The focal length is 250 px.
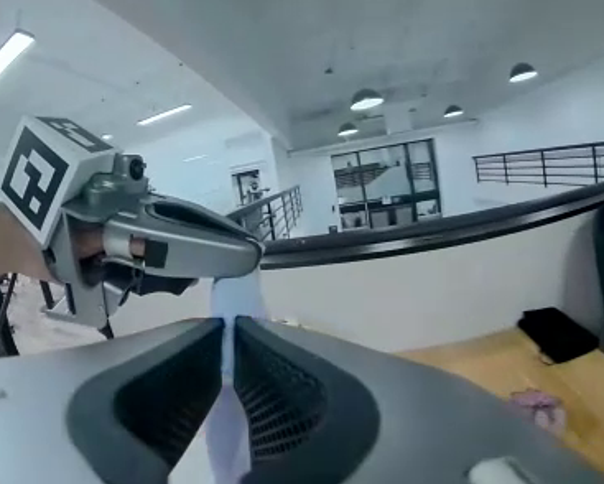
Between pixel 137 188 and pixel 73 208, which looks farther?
pixel 137 188

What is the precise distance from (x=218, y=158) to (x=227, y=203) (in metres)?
0.984

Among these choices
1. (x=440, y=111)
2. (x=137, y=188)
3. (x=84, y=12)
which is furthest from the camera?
(x=440, y=111)

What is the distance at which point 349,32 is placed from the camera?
3.148 m

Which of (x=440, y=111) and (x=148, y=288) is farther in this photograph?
(x=440, y=111)

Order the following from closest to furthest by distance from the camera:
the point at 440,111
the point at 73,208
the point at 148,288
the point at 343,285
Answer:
the point at 73,208, the point at 148,288, the point at 343,285, the point at 440,111

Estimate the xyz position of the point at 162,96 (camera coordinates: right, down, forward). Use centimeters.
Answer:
(-276.5, -298.0, 398.6)

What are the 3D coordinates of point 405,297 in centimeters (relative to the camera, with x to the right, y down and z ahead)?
(22.2, 11.9, 54.6)

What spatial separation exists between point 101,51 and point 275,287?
4.103 m

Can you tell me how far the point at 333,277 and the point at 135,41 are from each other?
3999 mm

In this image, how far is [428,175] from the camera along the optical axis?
6724 mm

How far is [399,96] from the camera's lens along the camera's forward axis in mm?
5478

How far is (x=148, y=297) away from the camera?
59.4cm

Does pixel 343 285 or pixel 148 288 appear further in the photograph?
pixel 343 285

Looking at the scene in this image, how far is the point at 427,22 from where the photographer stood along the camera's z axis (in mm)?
3061

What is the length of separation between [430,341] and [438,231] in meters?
0.247

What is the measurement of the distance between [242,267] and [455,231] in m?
0.532

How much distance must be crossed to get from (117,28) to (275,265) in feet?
12.178

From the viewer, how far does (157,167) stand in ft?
15.710

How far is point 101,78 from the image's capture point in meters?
2.661

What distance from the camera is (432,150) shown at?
21.492 feet

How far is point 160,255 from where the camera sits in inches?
5.61

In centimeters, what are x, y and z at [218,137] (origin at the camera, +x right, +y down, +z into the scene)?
(-169.9, -218.9, 469.9)
